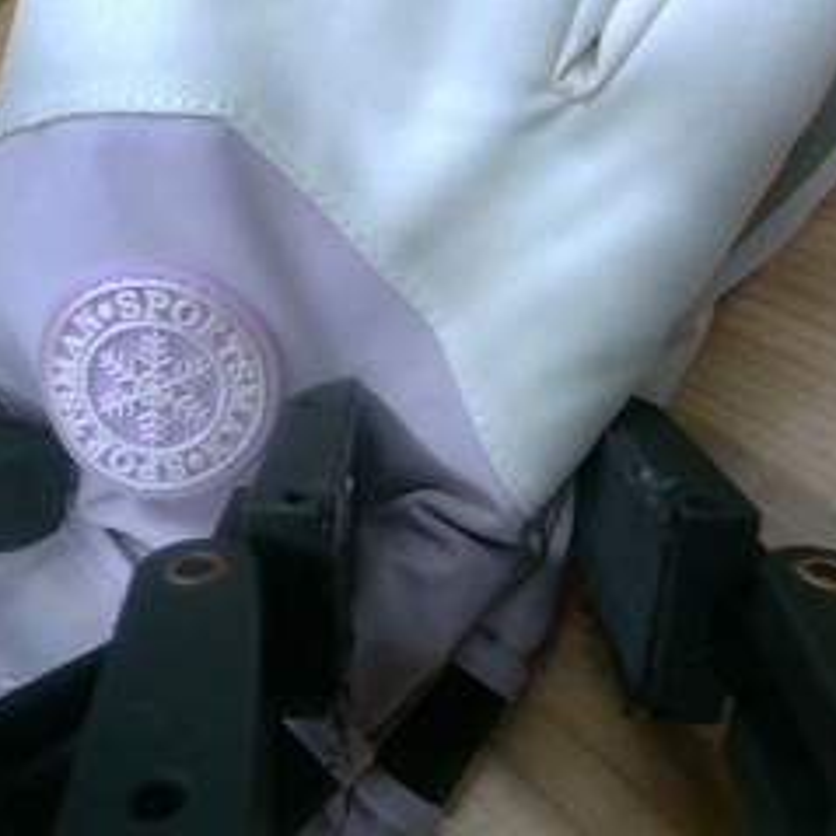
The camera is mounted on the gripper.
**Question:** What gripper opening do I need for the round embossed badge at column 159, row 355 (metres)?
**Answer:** 0.027 m

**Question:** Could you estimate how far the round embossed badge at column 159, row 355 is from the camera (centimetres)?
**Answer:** 8.8 cm

